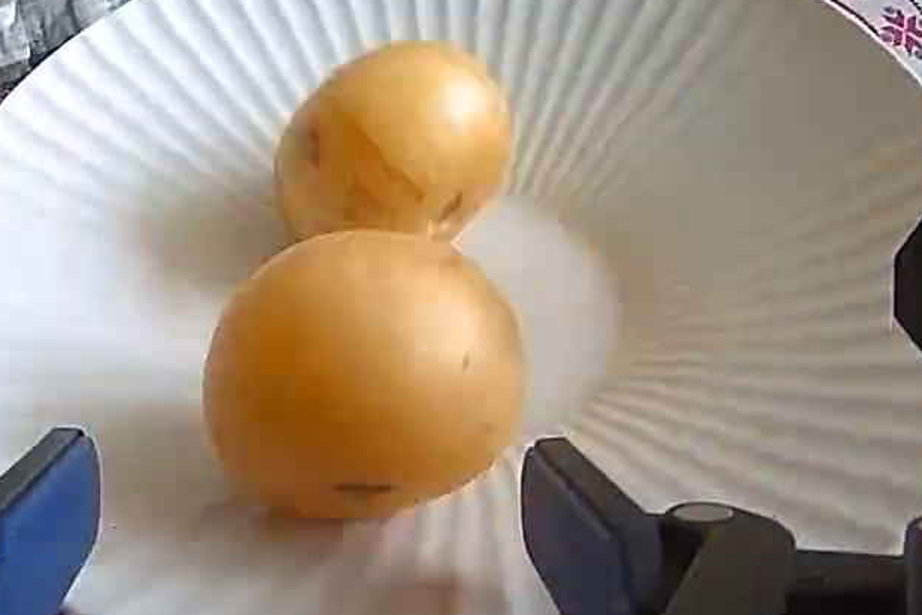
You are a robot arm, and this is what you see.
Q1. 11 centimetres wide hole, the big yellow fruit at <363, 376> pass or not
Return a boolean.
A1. true

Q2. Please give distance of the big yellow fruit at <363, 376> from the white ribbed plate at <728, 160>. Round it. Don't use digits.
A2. twelve centimetres

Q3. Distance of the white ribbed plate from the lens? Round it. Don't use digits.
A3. twenty-three centimetres

